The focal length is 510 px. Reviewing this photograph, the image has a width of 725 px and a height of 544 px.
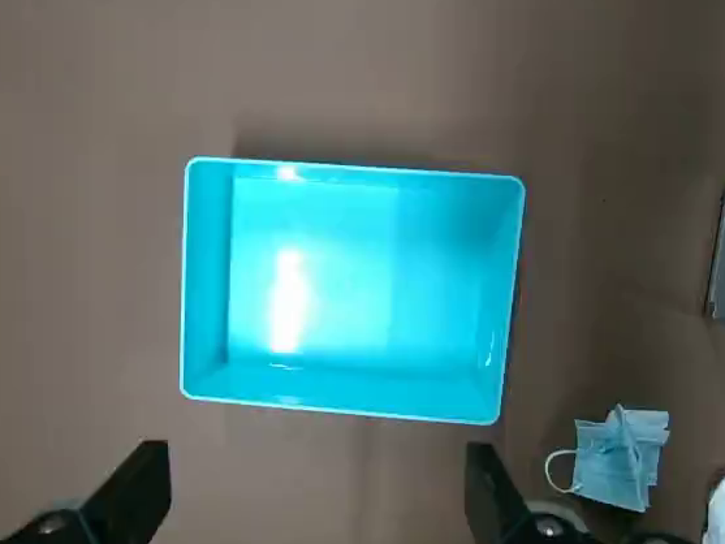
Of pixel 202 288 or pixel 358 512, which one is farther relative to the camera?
pixel 358 512

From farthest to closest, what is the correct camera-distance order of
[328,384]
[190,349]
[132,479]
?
[328,384], [190,349], [132,479]

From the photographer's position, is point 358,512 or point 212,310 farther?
point 358,512

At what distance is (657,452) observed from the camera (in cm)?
59.5

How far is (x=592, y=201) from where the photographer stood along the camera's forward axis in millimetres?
572

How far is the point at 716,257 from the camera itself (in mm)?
569

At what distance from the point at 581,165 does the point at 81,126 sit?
22.61 inches

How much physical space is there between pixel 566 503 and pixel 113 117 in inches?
27.85

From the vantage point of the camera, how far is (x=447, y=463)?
0.605 metres

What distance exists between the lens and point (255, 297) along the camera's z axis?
1.956 feet

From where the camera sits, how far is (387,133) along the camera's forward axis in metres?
0.572

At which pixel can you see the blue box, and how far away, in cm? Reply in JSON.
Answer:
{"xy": [346, 400], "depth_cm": 52.1}

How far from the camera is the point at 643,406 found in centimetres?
59.3

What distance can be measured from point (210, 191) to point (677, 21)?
530 millimetres

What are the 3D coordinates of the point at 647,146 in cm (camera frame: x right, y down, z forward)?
(31.3, -13.8, 56.4)

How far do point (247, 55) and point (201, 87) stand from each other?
2.55 inches

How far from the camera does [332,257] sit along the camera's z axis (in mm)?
588

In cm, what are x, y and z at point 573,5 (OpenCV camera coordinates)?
(22.6, -28.6, 55.4)
